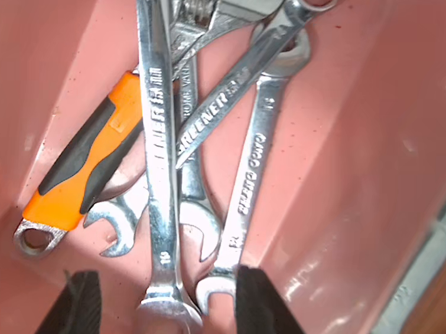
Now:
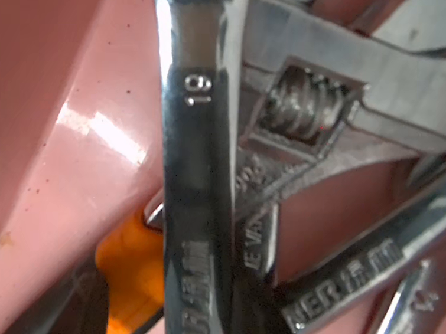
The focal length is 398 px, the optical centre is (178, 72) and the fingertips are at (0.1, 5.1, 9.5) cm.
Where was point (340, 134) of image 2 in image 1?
[215, 17]
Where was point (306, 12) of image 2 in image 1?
out of view
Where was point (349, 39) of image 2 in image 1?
out of view
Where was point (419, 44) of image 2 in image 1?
out of view
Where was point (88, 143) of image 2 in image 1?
[101, 47]
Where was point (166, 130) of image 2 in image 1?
[137, 16]
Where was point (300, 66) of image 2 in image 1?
out of view
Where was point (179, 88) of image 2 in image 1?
out of view
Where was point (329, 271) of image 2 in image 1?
[221, 88]
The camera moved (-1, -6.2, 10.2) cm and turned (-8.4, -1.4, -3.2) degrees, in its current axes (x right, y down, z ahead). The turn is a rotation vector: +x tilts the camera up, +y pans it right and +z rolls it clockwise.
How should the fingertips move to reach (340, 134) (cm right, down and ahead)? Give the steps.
In image 1: (215, 17)
Lens distortion: small
Without the rotation = (215, 17) rotated by (8.4, 1.4, 3.2) degrees = (231, -42)
Parallax in y = -42 − 134 = -176 px
Pixels from centre = -42 − 72 = -114 px
Depth = (focal length × move down − pixels from centre × move ahead) / parallax = (398 × (-6.2) − (-114) × 10.2) / (-176) = (-2467.6 − (-1162.8)) / (-176) = -1304.8 / (-176) = 7.4 cm
Right of the camera = (x − centre x) × depth / focal length = (340 − 178) × 7.4 / 398 = 3.0 cm
Down from the camera = (y − centre y) × depth / focal length = (134 − 72) × 7.4 / 398 = 1.2 cm
Offset = (right, down, depth) − fingertips = (3.0, 1.2, 7.4) − (0.1, 5.1, 9.5) = (2.9, -3.9, -2.1) cm
Would the fingertips close on that exact spot? no
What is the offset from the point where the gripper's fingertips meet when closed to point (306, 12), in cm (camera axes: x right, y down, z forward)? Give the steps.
In image 1: out of view, so can't triangulate
Depth by eye ≈ 7.9 cm
Right of the camera = (x − centre x) × depth / focal length = (306 − 178) × 7.9 / 398 = 2.5 cm
Down from the camera = (y − centre y) × depth / focal length = (12 − 72) × 7.9 / 398 = -1.2 cm
Offset = (right, down, depth) − fingertips = (2.5, -1.2, 7.9) − (0.1, 5.1, 9.5) = (2.4, -6.3, -1.6) cm
Would the fingertips close on that exact spot? no
